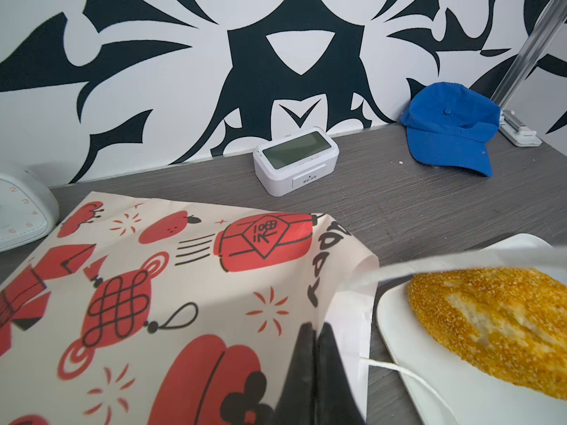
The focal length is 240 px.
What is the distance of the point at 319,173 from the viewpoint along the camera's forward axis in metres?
0.399

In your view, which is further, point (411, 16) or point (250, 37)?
point (411, 16)

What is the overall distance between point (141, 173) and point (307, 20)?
354 mm

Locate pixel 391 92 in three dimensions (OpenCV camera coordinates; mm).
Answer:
(241, -250, 493)

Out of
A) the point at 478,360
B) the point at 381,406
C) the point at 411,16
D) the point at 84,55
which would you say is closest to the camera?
the point at 478,360

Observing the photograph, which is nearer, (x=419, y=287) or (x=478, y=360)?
(x=478, y=360)

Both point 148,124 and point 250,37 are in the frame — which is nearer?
point 250,37

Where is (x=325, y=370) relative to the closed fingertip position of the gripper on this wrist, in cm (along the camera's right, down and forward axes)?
(0.2, -0.3, -2.4)

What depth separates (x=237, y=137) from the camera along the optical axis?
466 millimetres

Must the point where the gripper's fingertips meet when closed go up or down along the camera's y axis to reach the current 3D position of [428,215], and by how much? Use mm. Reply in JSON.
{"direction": "up", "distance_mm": 43}

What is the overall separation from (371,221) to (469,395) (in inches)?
8.48

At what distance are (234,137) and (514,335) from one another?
1.508 feet

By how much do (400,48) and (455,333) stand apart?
47.0cm

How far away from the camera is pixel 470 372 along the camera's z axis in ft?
0.787

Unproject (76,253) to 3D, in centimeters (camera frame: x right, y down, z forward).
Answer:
(-21.5, 3.9, 28.3)

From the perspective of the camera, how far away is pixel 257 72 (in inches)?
15.55

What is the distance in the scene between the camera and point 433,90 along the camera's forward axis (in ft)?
1.650

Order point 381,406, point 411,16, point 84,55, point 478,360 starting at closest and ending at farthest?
point 478,360
point 381,406
point 84,55
point 411,16

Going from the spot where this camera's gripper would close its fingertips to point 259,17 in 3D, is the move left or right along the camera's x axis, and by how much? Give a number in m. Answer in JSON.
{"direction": "left", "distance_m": 0.046}

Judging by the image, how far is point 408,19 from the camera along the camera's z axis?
0.396 meters

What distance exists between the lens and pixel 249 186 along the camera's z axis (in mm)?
403

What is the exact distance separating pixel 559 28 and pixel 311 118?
61.0cm

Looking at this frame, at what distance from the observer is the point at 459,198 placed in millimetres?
384

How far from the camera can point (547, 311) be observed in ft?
0.526

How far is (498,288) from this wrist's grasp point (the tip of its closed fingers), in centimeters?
18.6

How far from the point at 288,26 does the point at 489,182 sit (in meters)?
0.443

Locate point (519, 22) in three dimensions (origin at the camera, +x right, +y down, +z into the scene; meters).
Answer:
(0.533, -0.402, 0.457)
